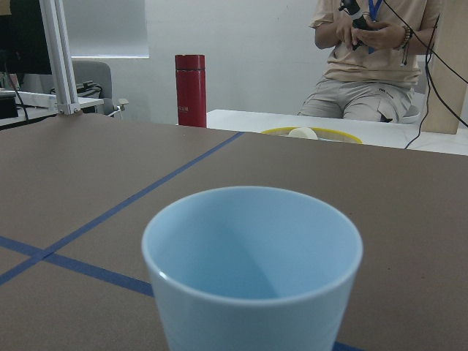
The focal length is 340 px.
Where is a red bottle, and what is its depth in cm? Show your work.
Pixel: (191, 89)
Edges: (176, 91), (205, 90)
Apparent span = sqrt((205 - 176)^2 + (91 - 90)^2) = 29 px
Physical span ≈ 6.3 cm
Distance = focal length * physical span / apparent span = 340 * 6.3 / 29 = 73.9 cm
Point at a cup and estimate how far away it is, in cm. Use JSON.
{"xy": [252, 264], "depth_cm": 16.5}
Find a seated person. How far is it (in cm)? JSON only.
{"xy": [369, 66], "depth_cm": 131.7}
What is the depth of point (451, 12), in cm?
90.3
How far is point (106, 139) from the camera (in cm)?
55.5
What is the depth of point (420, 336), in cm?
18.5
